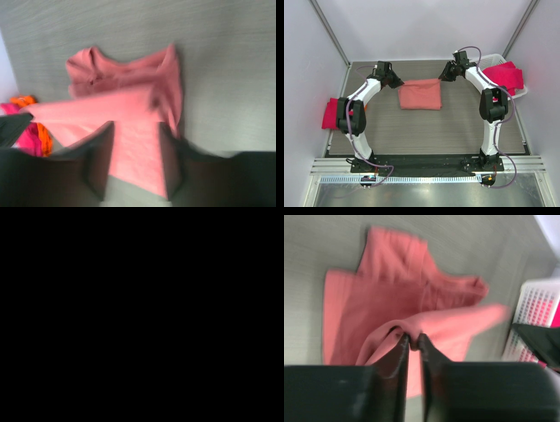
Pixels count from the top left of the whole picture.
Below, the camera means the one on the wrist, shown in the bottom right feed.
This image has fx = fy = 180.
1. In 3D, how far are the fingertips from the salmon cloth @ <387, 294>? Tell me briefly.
The separation between the fingertips and the salmon cloth @ <387, 294> measures 11.4 cm.
